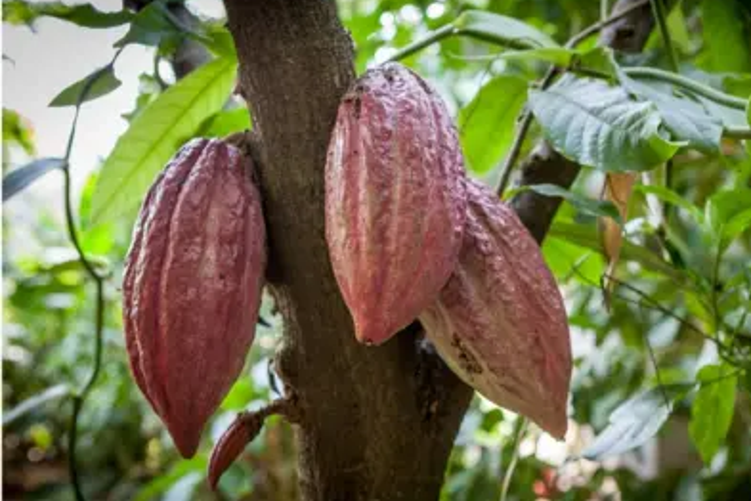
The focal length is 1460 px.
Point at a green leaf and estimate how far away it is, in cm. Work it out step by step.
Position in the image: (159, 136)
Endpoints: (90, 218), (228, 60)
Size in pixels = √((228 - 90)² + (218 - 60)²) = 210 px
Physical size ≈ 14.3 cm
Distance from the camera = focal length × physical size / size in pixels = 1460 × 14.3 / 210 = 99.4 cm
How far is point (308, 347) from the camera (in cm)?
84.8
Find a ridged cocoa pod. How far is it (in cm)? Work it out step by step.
Position in the image: (193, 285)
Endpoints: (178, 450), (213, 140)
Size in pixels = √((213 - 178)² + (450 - 140)²) = 312 px
Physical size ≈ 16.7 cm
Distance from the camera = focal length × physical size / size in pixels = 1460 × 16.7 / 312 = 78.1 cm
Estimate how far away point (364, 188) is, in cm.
76.5
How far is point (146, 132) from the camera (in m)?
0.989
